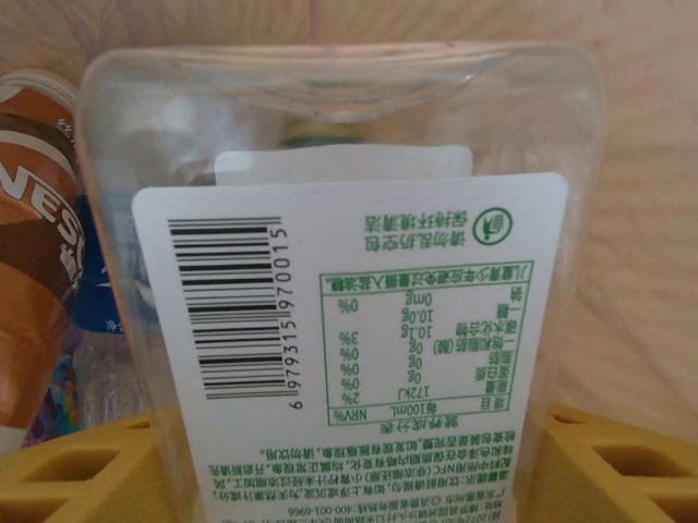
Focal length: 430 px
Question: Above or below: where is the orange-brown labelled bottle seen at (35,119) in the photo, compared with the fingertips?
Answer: In the photo, the orange-brown labelled bottle seen at (35,119) is above the fingertips.

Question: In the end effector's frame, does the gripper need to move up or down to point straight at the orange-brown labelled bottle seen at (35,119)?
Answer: You'd move up.

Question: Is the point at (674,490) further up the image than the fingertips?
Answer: No.

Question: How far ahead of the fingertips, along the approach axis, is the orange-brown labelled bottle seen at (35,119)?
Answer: 64 millimetres more.

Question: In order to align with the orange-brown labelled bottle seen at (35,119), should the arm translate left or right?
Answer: Left for the orange-brown labelled bottle seen at (35,119).

